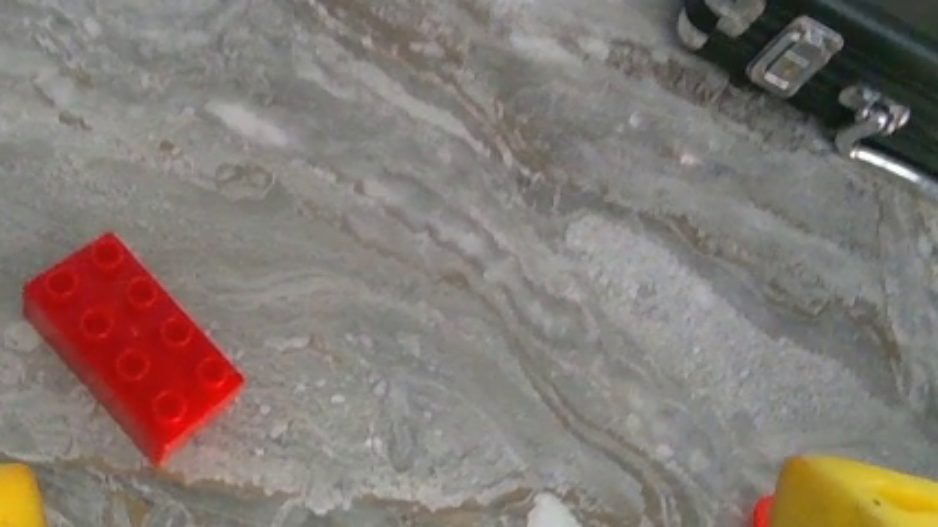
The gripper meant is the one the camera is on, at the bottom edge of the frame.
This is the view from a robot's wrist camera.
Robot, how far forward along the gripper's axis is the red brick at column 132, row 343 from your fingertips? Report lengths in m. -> 0.135
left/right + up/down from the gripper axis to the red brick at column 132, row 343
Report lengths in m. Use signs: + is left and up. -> [+0.077, -0.077]
